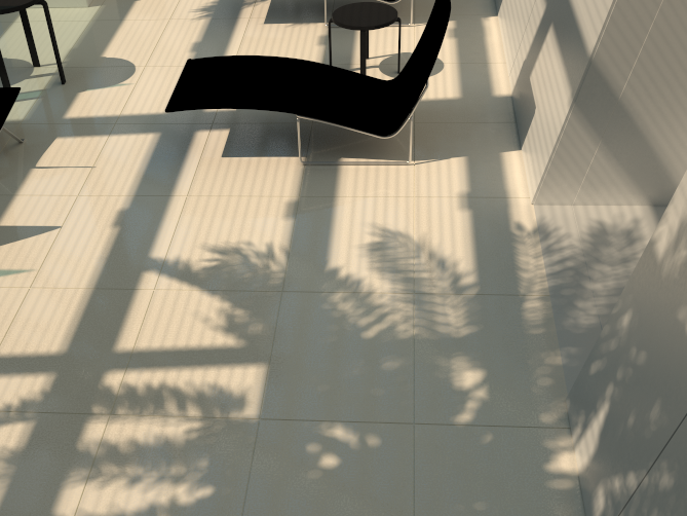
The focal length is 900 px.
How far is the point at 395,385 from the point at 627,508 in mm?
1535

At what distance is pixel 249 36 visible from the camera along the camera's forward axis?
9024 millimetres

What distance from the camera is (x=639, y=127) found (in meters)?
6.03

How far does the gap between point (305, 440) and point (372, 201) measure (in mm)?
2362

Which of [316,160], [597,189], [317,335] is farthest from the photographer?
[316,160]

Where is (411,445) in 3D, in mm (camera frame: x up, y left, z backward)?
(-958, -349, -4528)

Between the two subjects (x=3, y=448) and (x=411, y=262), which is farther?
(x=411, y=262)

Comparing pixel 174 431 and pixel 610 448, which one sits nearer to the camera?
pixel 610 448

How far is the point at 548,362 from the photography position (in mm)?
5037

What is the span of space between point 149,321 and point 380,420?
1637 mm

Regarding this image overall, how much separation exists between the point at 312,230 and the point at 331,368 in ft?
4.67

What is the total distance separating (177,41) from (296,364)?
4.92m

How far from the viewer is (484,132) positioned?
23.9ft

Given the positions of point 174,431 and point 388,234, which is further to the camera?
point 388,234

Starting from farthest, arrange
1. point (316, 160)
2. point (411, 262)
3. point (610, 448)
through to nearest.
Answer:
point (316, 160)
point (411, 262)
point (610, 448)

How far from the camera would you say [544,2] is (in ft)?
24.1

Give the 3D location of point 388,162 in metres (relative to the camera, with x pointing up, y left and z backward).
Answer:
(0.69, -0.33, -6.89)

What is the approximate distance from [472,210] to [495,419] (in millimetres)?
2052

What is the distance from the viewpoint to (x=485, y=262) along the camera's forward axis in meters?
5.84

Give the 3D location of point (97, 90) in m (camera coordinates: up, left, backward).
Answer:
(1.46, 2.18, -8.13)

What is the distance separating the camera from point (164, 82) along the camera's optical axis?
8.22m

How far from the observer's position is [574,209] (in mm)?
6333

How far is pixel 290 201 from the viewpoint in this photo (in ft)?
21.4
